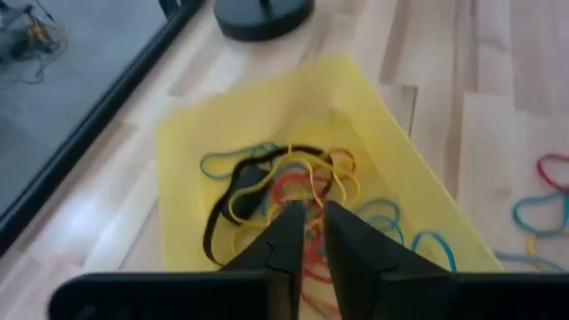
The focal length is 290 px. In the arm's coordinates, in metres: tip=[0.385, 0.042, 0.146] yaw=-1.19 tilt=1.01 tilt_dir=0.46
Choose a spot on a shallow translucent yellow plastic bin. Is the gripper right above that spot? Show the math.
Shallow translucent yellow plastic bin: at (316, 107)
Where the gripper would land: (326, 296)
Error right in the image ~ 0.007 m, ignoring height (the point only appears left of the landing spot because of the viewpoint)
Error up in the image ~ 0.180 m
Image right, in the arm's axes = (cos(yaw), sin(yaw)) = (cos(-1.19), sin(-1.19)) = (0.372, -0.928)
Image up, in the arm's axes = (-sin(yaw), cos(yaw)) = (0.928, 0.372)
Move = error right * image right + error up * image up = 0.007 * (0.372, -0.928) + 0.180 * (0.928, 0.372) = (0.170, 0.060) m
New position = tip + move = (0.385, 0.042) + (0.170, 0.060) = (0.555, 0.102) m
Distance to move = sqrt(0.170**2 + 0.060**2) = 0.180 m
Lined up (within 0.02 m)? 0.180 >= 0.02, so no
